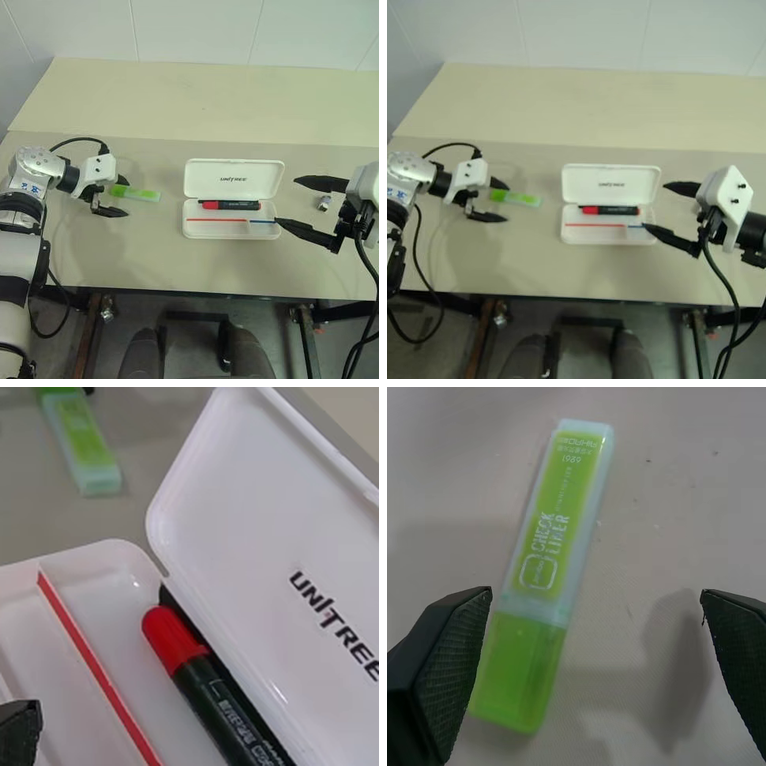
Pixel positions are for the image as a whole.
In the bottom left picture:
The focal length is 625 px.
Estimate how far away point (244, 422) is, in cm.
26.5
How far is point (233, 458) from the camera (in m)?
0.273
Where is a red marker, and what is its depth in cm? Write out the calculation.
Location: (238, 743)
Edges: (218, 746), (258, 716)
Apparent size = sqrt((258 - 218)^2 + (746 - 716)^2) = 50 px
Real size ≈ 2.2 cm
Distance from the camera = focal length * real size / apparent size = 625 * 2.2 / 50 = 27.5 cm
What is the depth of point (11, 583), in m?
0.284
